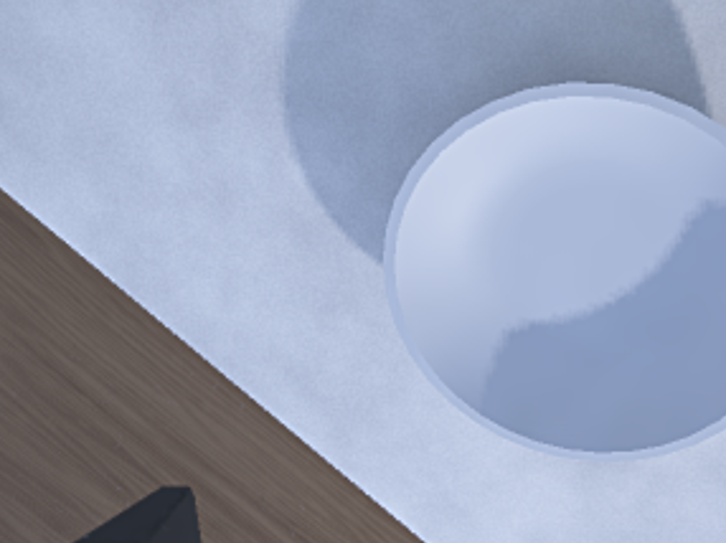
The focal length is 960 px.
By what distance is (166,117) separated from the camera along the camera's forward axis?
10.56 inches

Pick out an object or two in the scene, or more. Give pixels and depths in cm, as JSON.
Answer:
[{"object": "bowl", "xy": [595, 272], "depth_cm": 24.2}]

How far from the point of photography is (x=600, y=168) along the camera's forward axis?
0.229 m

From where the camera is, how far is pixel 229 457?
1.633 meters

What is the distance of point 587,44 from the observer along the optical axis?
0.221 metres

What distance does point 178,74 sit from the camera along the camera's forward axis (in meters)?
0.261
